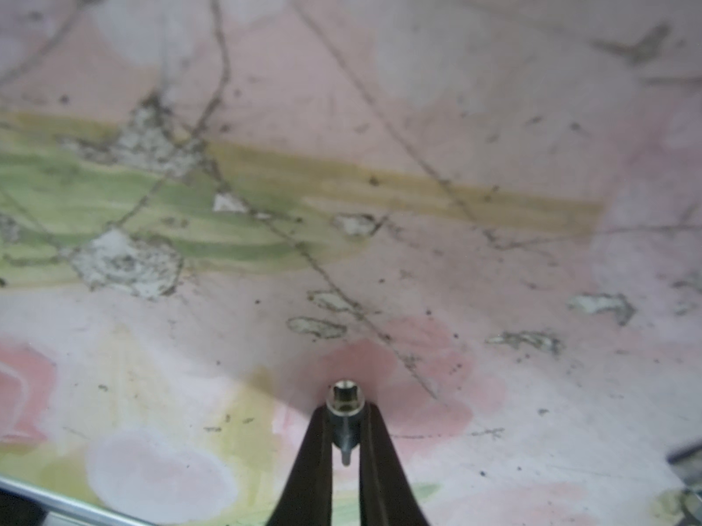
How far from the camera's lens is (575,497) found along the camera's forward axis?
11.9 centimetres

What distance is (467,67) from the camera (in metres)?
0.052

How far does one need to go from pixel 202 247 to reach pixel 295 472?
53mm

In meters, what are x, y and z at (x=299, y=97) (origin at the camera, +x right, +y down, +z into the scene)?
(-0.010, -0.029, 0.054)

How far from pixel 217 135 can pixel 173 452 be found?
0.110 meters

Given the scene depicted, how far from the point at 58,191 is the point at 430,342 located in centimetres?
9.4

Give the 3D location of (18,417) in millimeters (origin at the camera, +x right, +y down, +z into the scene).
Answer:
(-115, 50, 101)

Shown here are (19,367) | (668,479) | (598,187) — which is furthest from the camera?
(668,479)

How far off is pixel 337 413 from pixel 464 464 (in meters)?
0.057

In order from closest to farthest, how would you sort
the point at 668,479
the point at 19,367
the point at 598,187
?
1. the point at 598,187
2. the point at 19,367
3. the point at 668,479

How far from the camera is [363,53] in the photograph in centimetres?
5.1

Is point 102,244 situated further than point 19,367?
No

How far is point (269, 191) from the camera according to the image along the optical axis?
0.205 feet

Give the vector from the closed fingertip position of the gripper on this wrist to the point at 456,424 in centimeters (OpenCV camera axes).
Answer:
(3.6, 0.1, 0.2)

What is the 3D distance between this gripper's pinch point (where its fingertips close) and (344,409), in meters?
0.010

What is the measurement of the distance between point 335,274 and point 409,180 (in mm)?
27

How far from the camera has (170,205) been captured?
6.4 cm

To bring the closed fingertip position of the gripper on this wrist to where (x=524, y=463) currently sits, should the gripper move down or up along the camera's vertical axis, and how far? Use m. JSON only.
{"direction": "down", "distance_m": 0.019}

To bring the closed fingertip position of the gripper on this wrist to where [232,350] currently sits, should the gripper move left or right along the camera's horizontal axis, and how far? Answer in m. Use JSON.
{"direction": "left", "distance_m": 0.032}

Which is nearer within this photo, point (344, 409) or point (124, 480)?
point (344, 409)

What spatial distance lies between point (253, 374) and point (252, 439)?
31 millimetres

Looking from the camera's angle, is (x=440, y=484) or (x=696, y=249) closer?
(x=696, y=249)

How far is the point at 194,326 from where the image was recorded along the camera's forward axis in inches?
3.16

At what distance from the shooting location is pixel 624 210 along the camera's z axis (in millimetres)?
64

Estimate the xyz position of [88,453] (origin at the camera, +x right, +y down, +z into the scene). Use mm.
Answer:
(-98, 67, 110)

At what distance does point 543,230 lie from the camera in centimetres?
6.6

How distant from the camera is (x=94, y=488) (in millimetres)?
122
